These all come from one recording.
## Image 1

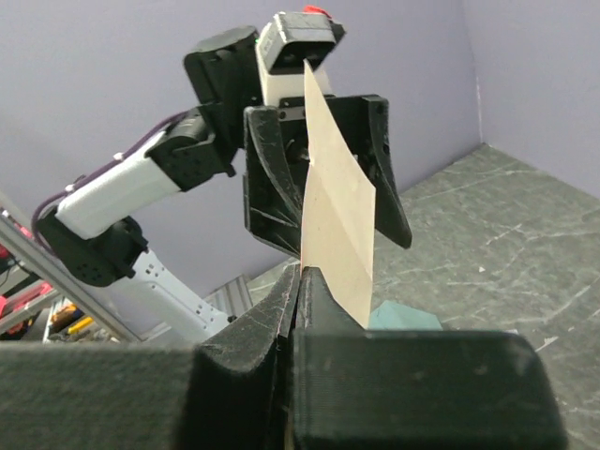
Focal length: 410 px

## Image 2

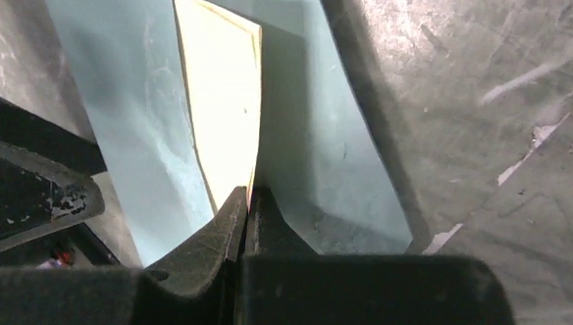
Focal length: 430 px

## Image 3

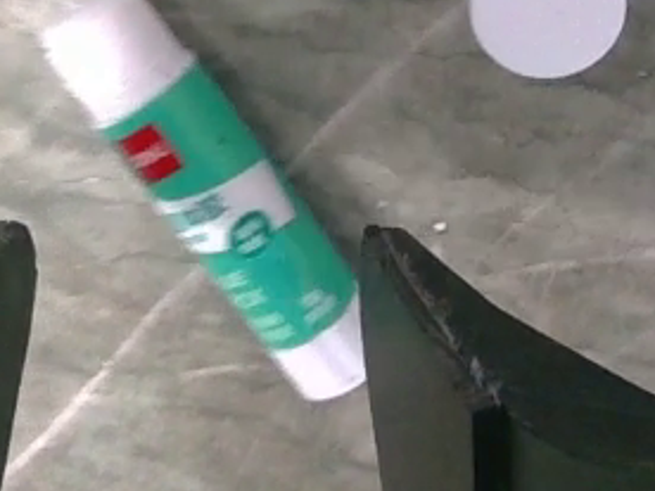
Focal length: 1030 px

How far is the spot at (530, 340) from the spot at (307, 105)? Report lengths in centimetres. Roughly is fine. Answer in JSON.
{"result_cm": 8}
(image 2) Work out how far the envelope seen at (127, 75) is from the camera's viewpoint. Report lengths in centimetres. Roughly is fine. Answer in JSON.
{"result_cm": 17}
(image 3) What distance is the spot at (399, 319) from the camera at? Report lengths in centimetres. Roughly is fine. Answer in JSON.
{"result_cm": 11}
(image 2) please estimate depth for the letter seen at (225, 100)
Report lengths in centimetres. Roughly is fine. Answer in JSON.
{"result_cm": 13}
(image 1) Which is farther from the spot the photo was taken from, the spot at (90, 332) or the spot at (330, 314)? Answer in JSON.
{"result": "spot at (90, 332)"}
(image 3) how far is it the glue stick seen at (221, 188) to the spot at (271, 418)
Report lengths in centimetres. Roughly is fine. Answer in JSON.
{"result_cm": 6}
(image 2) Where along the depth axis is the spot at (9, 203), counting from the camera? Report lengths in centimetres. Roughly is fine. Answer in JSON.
{"result_cm": 14}
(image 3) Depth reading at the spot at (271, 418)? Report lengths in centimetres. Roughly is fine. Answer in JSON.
{"result_cm": 21}
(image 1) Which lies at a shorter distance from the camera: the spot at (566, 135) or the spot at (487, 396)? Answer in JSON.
{"result": "spot at (487, 396)"}
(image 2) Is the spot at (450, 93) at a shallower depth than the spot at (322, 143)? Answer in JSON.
{"result": true}
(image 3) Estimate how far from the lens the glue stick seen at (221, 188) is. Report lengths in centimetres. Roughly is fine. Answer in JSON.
{"result_cm": 16}
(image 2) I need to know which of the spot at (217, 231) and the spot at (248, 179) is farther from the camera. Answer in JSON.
{"result": "spot at (248, 179)"}
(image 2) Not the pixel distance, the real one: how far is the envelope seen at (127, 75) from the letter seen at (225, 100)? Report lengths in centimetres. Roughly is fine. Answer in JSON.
{"result_cm": 6}
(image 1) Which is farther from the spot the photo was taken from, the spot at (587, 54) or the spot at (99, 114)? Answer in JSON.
{"result": "spot at (99, 114)"}
